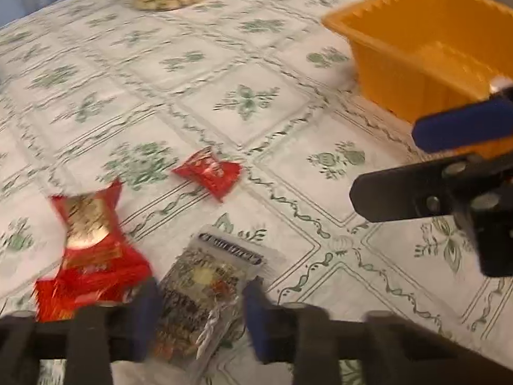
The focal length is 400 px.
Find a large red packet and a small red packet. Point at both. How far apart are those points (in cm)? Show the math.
Large red packet: pixel (91, 249), depth ≈ 18.8 cm
Small red packet: pixel (210, 172), depth ≈ 23.0 cm
Difference in the image plane ≈ 7.1 cm
Depth difference = 23.0 - 18.8 = 4.2 cm
Total distance = √(difference in the image plane² + depth difference²) = √(7.1² + 4.2²) = 8.2 cm
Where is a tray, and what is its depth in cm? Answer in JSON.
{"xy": [397, 33], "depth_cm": 29.3}
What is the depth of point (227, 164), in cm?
23.5
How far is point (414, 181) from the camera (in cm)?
11.6
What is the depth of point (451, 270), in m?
0.180
